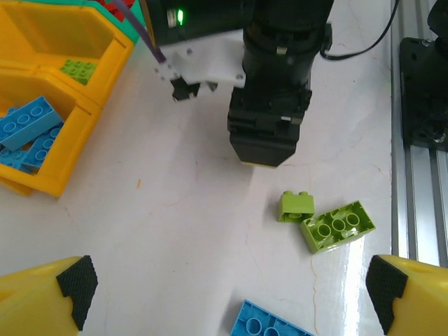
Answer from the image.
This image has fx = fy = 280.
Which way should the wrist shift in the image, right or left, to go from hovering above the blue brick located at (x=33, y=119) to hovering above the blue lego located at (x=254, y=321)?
right
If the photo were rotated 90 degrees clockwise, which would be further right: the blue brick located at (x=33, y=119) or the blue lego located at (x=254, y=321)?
the blue brick
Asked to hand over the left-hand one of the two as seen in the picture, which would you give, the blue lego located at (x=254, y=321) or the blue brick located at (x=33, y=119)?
the blue brick
